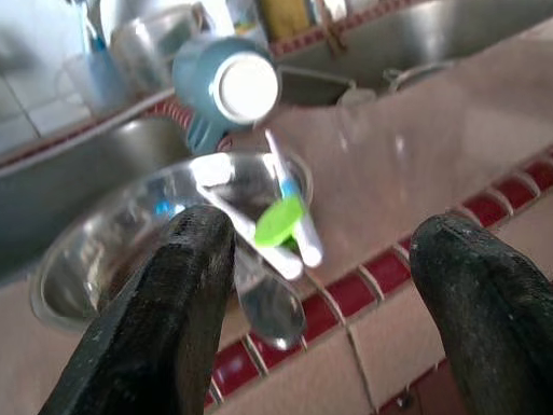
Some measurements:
The picture puts the spot at pixel [328, 346] at a depth of 18.3 cm.
Comparing the spot at pixel [144, 328] and the spot at pixel [501, 110], the more distant object is the spot at pixel [501, 110].
Looking through the camera, the spot at pixel [317, 246] is about 14.8 cm away.
The vector from the spot at pixel [72, 46] to the spot at pixel [328, 346] has a length of 57.5 cm.
From where the picture was taken, the spot at pixel [72, 46] is about 59.0 cm away.
The distance between the camera and the spot at pixel [88, 176] comes out to 57.1 cm.
